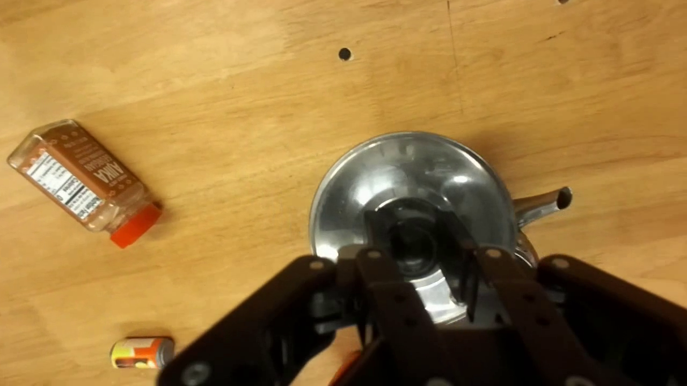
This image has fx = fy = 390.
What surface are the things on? They are on a light brown wooden surface.
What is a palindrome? A palindrome is a word or phrase that reads the same forwards and backwards.
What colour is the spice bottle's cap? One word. Red
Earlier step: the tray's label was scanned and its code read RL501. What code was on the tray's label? RL501
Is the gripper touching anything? It is right over a shiny metal pot with a spout, but it's not clear whether it is touching it.
How wide does the hand have to open to take the red-capped spice bottle at pixel (x=86, y=174), in metres? Round it. 0.06 meters
